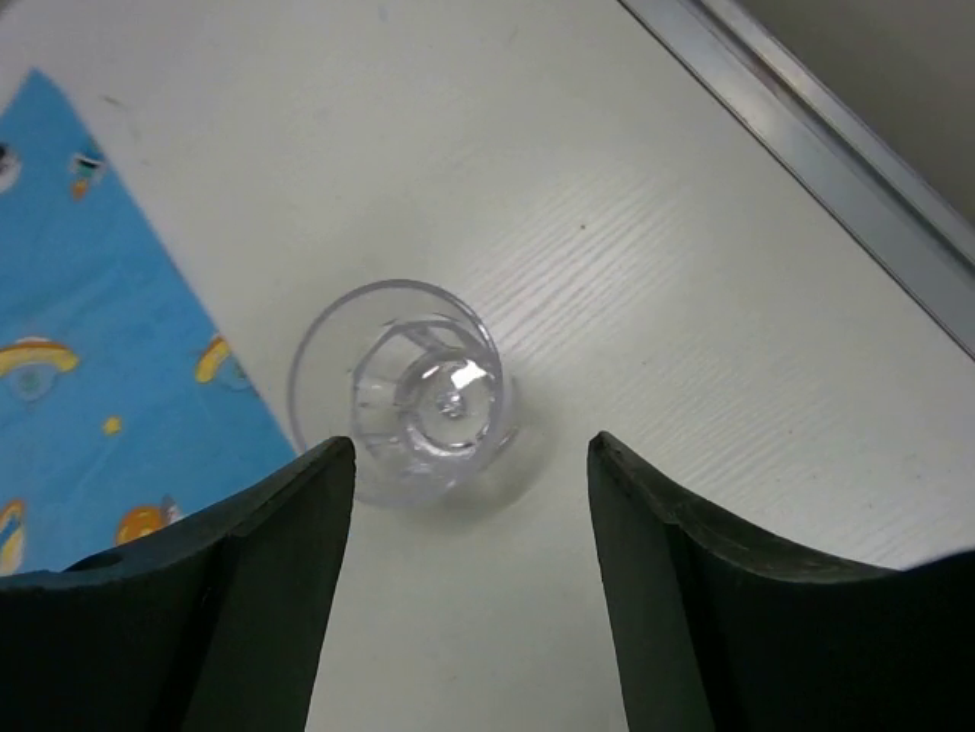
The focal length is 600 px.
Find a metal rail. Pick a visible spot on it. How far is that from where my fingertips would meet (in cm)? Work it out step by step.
Where the fingertips would meet: at (469, 448), depth: about 14.9 cm
Metal rail: at (824, 139), depth: about 29.1 cm
Ahead = object depth - fingertip depth = 29.1 - 14.9 = 14.2 cm
Right of the fingertips: about 16.9 cm
Down from the fingertips: about -13.2 cm
Distance = sqrt(ahead^2 + right^2 + down^2) = sqrt(14.2^2 + 16.9^2 + (-13.2)^2) = 25.7 cm
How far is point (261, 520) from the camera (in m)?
0.091
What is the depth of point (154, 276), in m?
0.348
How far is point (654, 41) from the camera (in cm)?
31.0
